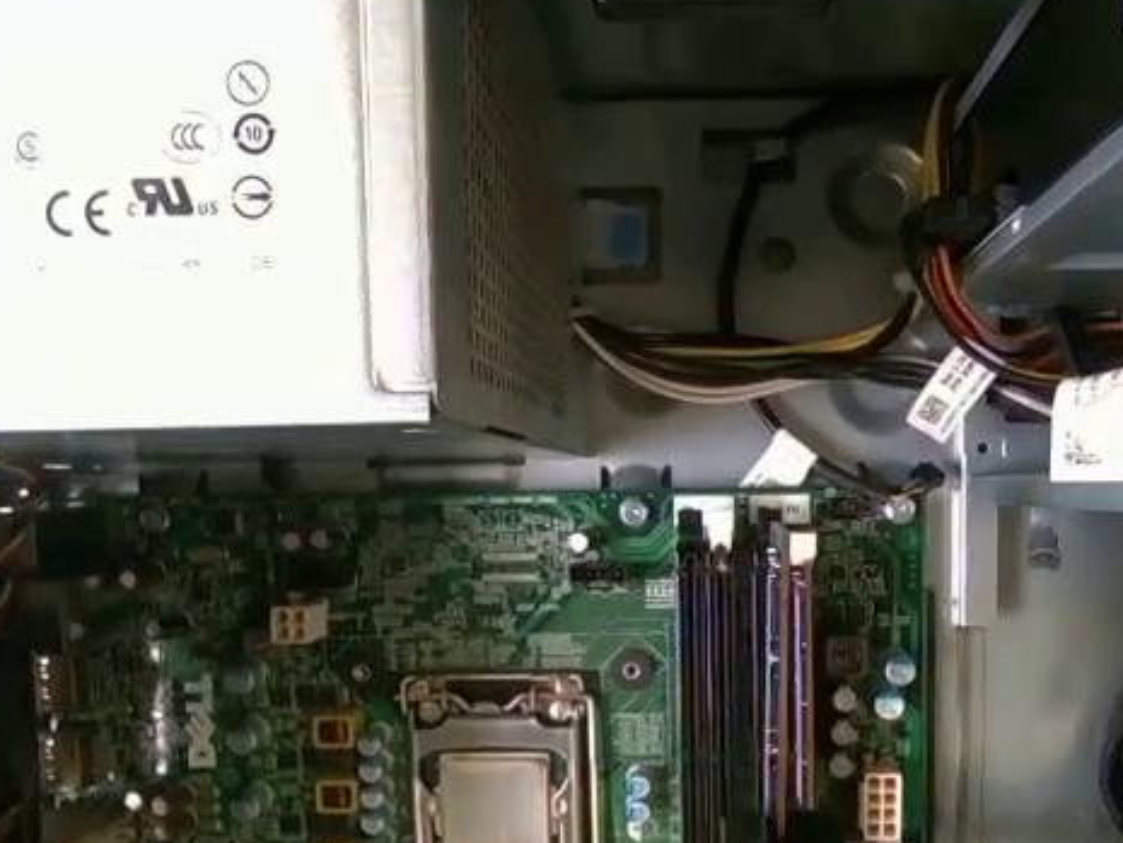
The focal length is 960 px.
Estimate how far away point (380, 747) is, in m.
0.260
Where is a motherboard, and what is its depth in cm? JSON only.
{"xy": [356, 733], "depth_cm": 26.2}
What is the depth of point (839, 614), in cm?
26.3
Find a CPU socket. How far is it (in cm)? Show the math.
Location: (505, 798)
Opposite edges: (416, 797), (597, 788)
Span in the image = sqrt((597 - 416)**2 + (797 - 788)**2) = 181 px
Real span ~ 5.0 cm
Distance from the camera = focal length * real span / span in the image = 960 * 5.0 / 181 = 26.5 cm
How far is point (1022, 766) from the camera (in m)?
0.282
